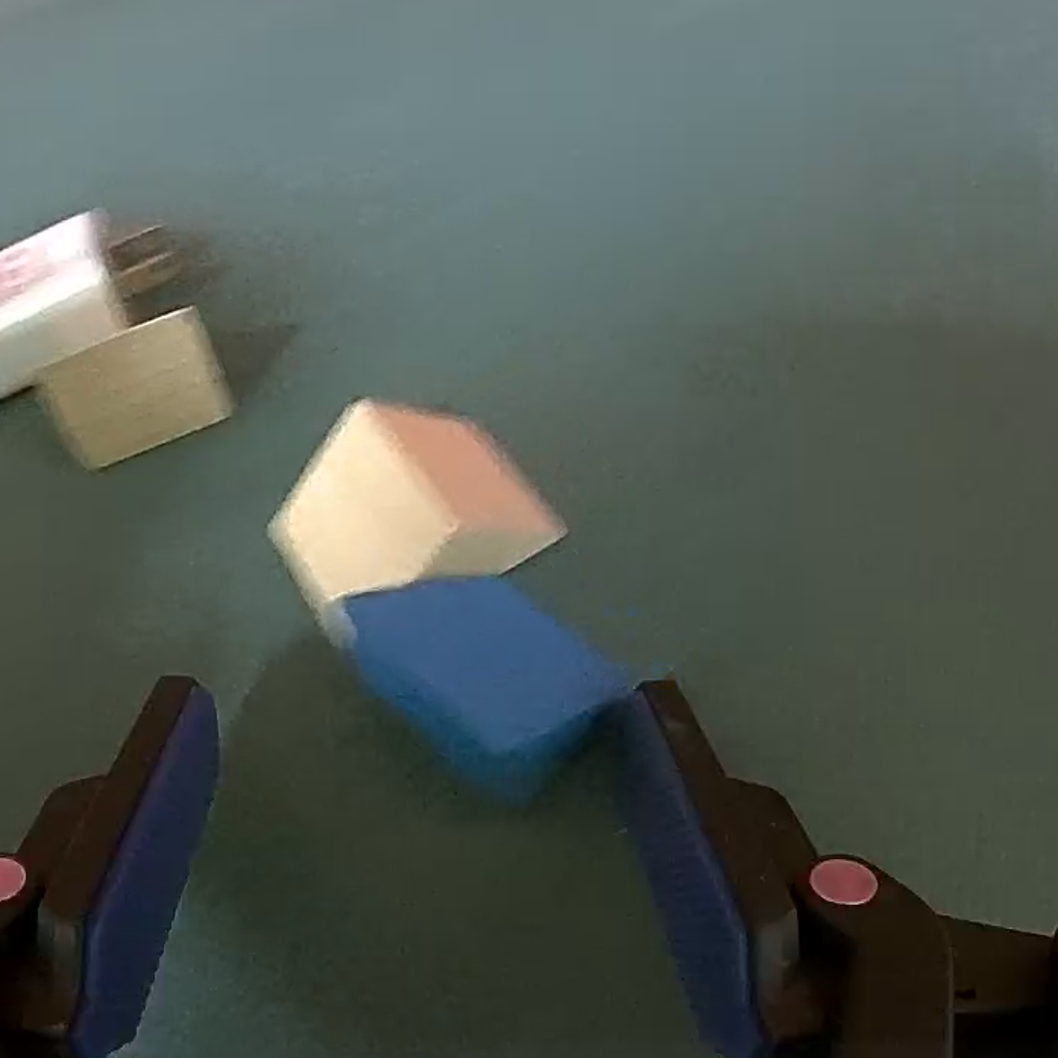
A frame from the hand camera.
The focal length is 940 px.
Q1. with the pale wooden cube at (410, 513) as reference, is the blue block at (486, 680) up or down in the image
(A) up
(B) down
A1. B

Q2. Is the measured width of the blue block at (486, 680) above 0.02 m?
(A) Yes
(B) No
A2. A

